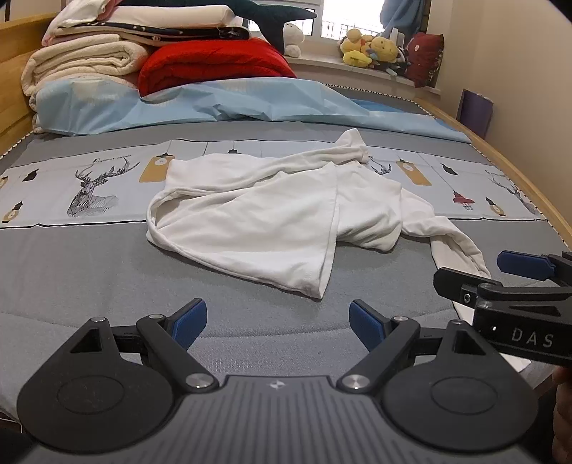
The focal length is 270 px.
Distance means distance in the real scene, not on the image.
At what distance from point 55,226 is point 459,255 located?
2.421 feet

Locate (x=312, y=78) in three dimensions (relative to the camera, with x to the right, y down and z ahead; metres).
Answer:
(0.174, -0.855, 1.220)

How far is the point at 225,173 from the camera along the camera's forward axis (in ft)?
1.572

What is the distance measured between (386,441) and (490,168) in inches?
41.94

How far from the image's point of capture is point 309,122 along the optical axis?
776 mm

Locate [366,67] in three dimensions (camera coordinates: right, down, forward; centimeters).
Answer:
(48.7, -97.2, 121.6)

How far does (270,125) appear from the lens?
0.733m

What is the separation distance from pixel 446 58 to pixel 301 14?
96.1 cm

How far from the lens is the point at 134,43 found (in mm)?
657

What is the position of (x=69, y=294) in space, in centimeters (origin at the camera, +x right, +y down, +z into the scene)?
(-29.3, 7.6, 27.9)

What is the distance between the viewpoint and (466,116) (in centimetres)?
107.3

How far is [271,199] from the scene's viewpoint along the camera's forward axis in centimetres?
42.1

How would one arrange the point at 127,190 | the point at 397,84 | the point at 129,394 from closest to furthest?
the point at 129,394 → the point at 127,190 → the point at 397,84

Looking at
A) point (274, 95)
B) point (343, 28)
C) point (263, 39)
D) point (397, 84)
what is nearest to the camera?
point (274, 95)

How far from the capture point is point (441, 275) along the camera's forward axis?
0.154m

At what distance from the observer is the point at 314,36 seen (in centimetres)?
169.0

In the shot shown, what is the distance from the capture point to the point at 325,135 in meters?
0.710

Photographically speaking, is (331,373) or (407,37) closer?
(331,373)

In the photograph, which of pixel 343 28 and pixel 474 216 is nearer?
pixel 474 216

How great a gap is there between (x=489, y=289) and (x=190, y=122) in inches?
32.58

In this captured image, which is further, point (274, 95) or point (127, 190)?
point (274, 95)

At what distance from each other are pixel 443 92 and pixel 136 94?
5.264 feet

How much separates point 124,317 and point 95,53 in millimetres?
976
